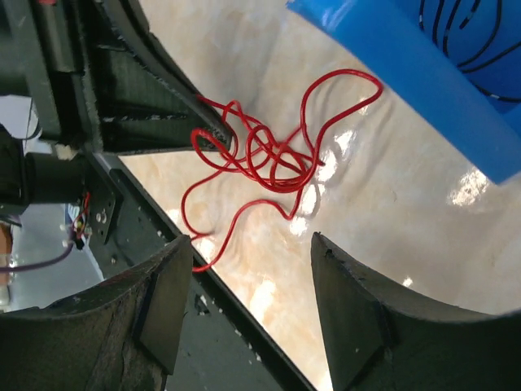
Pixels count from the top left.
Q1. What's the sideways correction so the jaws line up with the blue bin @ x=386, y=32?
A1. I'd say 27 millimetres to the right.

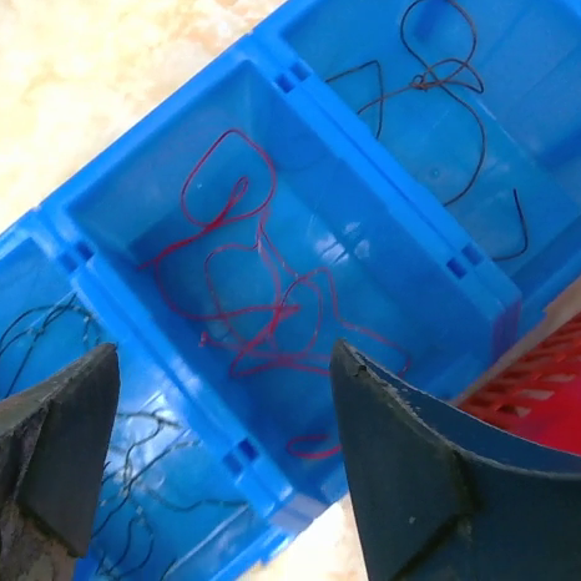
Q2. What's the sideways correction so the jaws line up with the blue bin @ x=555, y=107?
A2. I'd say 212 millimetres to the right.

